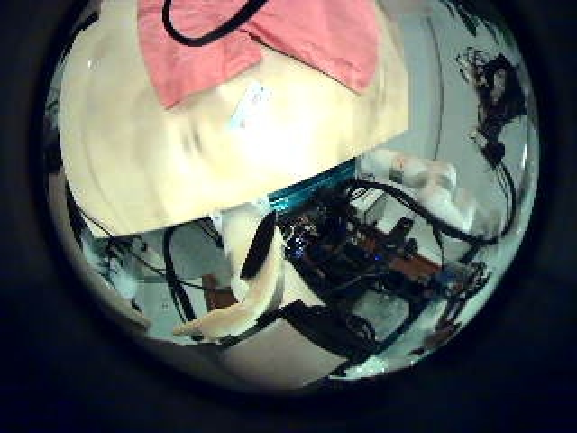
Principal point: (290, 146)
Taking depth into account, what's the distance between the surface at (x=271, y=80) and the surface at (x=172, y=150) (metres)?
0.188
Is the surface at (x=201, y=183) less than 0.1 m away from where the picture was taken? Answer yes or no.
No.
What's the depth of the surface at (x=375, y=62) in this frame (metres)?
0.333
